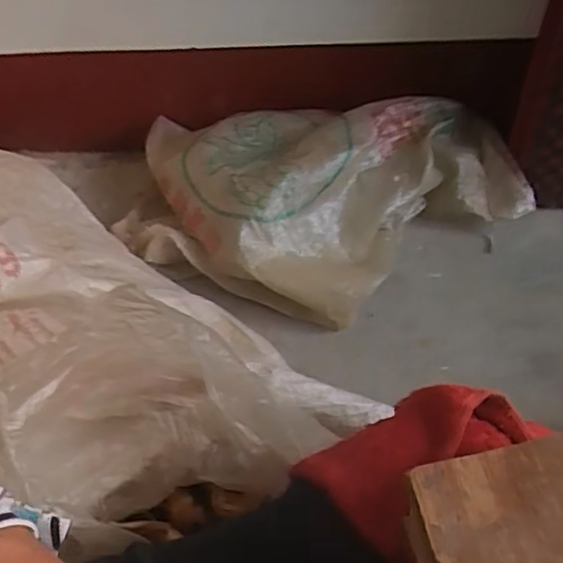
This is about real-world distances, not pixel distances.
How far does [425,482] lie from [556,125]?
2.393 feet

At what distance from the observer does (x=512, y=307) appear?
861mm

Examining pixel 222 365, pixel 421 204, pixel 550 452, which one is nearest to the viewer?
pixel 550 452

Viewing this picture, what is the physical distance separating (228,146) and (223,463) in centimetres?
54.0

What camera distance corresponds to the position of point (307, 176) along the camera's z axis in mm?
867

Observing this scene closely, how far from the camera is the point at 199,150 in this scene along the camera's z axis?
0.93m

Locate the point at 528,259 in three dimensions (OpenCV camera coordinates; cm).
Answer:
(37.7, -3.3, 90.4)

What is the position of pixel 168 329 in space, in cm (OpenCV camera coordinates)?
(-9.3, 3.9, 48.8)

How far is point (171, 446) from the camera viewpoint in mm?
551

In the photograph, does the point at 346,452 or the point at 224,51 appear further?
the point at 224,51

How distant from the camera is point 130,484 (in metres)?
0.53

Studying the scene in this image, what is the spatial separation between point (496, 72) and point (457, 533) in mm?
896

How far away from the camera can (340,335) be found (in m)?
0.86

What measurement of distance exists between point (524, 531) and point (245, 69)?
3.161 ft

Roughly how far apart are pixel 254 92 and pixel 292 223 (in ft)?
1.34

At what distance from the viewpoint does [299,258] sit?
0.84m

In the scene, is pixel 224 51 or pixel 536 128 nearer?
pixel 536 128

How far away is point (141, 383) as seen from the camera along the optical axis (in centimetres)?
52.8

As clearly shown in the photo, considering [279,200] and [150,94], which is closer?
[279,200]

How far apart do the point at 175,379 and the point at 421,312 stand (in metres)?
0.45

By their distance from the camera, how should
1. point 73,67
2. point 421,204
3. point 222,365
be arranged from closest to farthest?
point 222,365 < point 421,204 < point 73,67

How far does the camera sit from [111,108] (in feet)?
3.74

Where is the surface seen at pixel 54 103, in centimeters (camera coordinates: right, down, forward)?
(-42.8, -33.6, 111.7)
